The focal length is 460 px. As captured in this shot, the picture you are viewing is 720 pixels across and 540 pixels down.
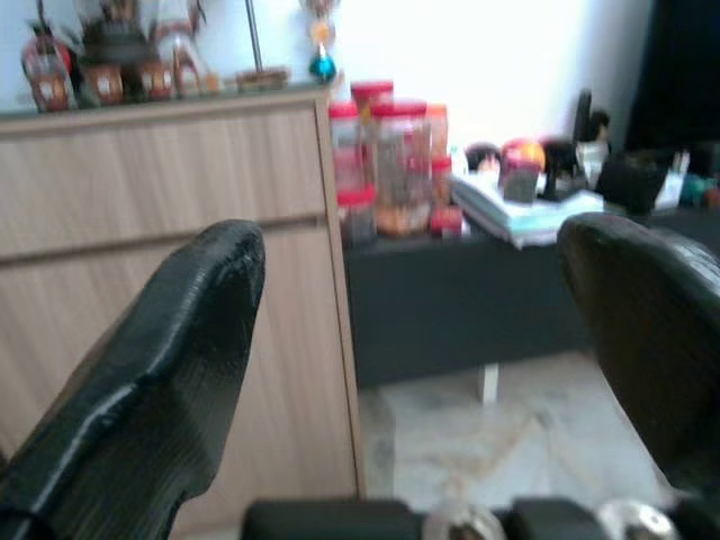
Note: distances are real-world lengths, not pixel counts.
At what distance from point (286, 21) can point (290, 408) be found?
2.737ft

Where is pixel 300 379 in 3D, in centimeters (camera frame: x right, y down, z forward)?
(-9.4, 19.3, 78.3)

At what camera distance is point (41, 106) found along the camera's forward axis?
1.894 ft

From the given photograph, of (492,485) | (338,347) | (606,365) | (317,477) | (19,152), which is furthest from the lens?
(492,485)

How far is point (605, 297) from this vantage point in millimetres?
84

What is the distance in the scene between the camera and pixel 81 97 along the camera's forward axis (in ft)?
1.954

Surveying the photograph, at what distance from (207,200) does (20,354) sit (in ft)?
1.199

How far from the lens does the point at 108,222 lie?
1.998ft

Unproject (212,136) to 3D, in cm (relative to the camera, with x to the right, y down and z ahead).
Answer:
(-18.4, -16.6, 58.5)

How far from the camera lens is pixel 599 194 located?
3.478 ft

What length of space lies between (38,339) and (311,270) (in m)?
0.405

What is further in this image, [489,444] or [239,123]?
[489,444]

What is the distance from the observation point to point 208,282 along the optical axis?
6.8 centimetres

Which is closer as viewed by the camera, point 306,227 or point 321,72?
point 306,227

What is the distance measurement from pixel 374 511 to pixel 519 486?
1.143m

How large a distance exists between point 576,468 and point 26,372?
1116 millimetres

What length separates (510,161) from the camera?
98.1 cm

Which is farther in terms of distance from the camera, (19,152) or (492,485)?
(492,485)

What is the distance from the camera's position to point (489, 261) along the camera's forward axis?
0.927 m

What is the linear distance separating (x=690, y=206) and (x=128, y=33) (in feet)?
3.628

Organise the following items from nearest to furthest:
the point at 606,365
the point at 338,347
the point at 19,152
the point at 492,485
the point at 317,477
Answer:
the point at 606,365 < the point at 19,152 < the point at 338,347 < the point at 317,477 < the point at 492,485

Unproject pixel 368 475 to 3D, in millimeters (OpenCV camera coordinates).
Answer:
(30, 490, 1074)

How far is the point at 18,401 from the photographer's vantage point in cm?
70.7
